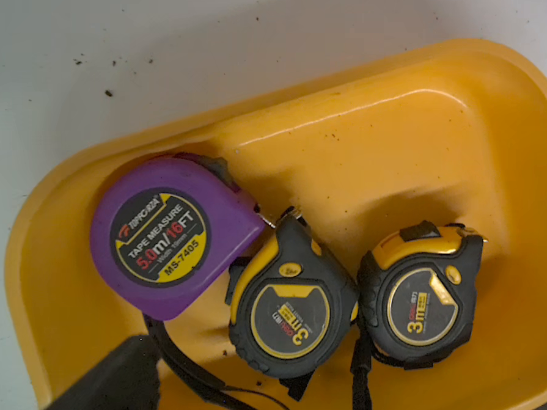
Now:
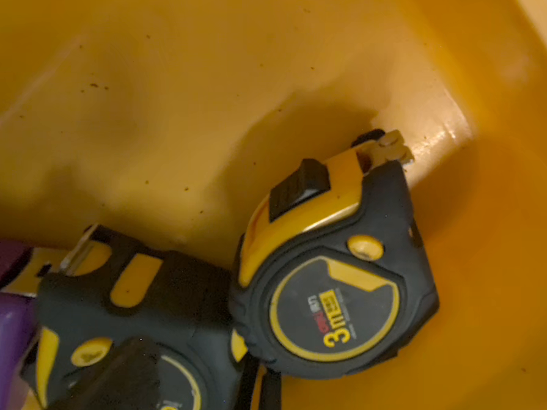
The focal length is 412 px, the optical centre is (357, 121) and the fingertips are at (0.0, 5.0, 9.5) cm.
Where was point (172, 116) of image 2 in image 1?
[361, 168]
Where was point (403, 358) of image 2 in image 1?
[435, 369]
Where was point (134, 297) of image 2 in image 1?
[319, 252]
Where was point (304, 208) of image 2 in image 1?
[427, 241]
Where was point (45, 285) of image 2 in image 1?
[288, 219]
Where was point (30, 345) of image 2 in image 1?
[248, 256]
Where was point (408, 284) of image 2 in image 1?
[463, 310]
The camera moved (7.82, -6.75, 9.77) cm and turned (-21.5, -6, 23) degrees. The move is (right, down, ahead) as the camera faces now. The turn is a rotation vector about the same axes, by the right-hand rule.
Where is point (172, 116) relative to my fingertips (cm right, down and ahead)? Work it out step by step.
Match in image 1: (361, 168)
Lens distortion: small
Without the rotation = (361, 168) rotated by (21.5, 6, -23) degrees = (391, 0)
Shift in x = 391 − 172 = 219 px
Pixels from centre = 391 − 357 = 34 px
Depth = (focal length × move right − pixels from centre × move ahead) / shift = (412 × 7.82 − 34 × 9.77) / 219 = (3221.84 − 332.18) / 219 = 2889.66 / 219 = 13.2 cm
Right of the camera = (x − centre x) × depth / focal length = (172 − 357) × 13.2 / 412 = -5.9 cm
Down from the camera = (y − centre y) × depth / focal length = (116 − 121) × 13.2 / 412 = -0.2 cm
From the fingertips = (right, down, depth) − fingertips = (-5.9, -0.2, 13.2) − (0.0, 5.0, 9.5) = (-5.9, -5.2, 3.7) cm
Between the fingers? no
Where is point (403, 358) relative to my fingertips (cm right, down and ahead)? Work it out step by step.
Match in image 1: (435, 369)
Lens distortion: small
Without the rotation = (435, 369) rotated by (21.5, 6, -23) degrees = (523, 147)
Shift in y = 147 − 358 = -211 px
Pixels from centre = 147 − 121 = 26 px
Depth = (focal length × move down − pixels from centre × move ahead) / shift = (412 × (-6.75) − 26 × 9.77) / (-211) = (-2781 − 254.02) / (-211) = -3035.02 / (-211) = 14.4 cm
Right of the camera ≈ 1.6 cm
Down from the camera ≈ 7.8 cm
From the fingertips = (right, down, depth) − fingertips = (1.6, 7.8, 14.4) − (0.0, 5.0, 9.5) = (1.6, 2.8, 4.9) cm
Between the fingers? no
